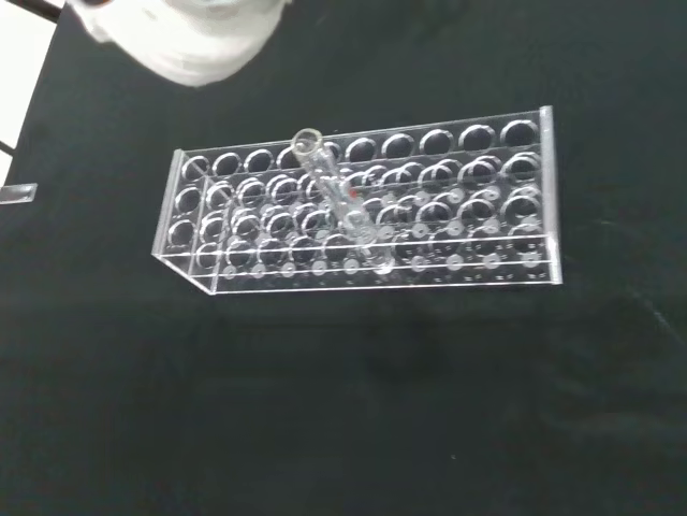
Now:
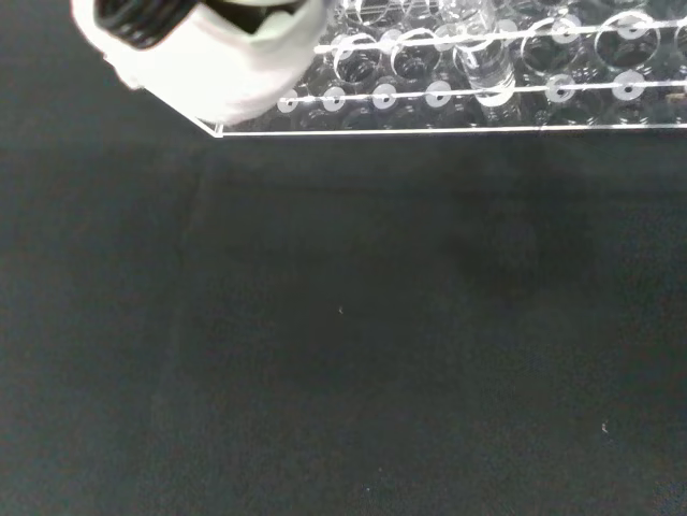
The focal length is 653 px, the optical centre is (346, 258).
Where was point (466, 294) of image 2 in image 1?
[373, 385]
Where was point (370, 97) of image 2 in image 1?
[311, 271]
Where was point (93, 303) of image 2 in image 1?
[125, 411]
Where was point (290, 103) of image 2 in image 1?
[260, 273]
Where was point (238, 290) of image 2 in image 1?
[230, 394]
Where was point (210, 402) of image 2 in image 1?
[213, 469]
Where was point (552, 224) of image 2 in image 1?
[419, 341]
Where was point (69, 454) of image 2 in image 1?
out of view
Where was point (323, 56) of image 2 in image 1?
[282, 246]
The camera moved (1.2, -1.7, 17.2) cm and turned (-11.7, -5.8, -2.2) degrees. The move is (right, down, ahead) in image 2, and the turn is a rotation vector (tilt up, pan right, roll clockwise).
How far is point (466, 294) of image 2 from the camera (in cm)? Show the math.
Same point in image 1: (373, 385)
Lens distortion: small
Without the rotation = (373, 385) rotated by (11.7, 5.8, 2.2) degrees = (436, 253)
Disparity in y = 253 - 294 = -41 px
Pixels from centre = 253 - 258 = -5 px
Depth = (focal length * move down - pixels from centre * move ahead) / disparity = (653 * (-1.7) - (-5) * 17.2) / (-41) = (-1110.1 - (-86)) / (-41) = -1024.1 / (-41) = 25.0 cm
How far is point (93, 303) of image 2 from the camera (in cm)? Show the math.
Same point in image 1: (125, 411)
Lens distortion: small
Without the rotation = (125, 411) rotated by (11.7, 5.8, 2.2) degrees = (198, 266)
Disparity in x = 198 - 93 = 105 px
Pixels from centre = 198 - 346 = -148 px
Depth = (focal length * move right - pixels from centre * move ahead) / disparity = (653 * 1.2 - (-148) * 17.2) / 105 = (783.6 - (-2545.6)) / 105 = 3329.2 / 105 = 31.7 cm
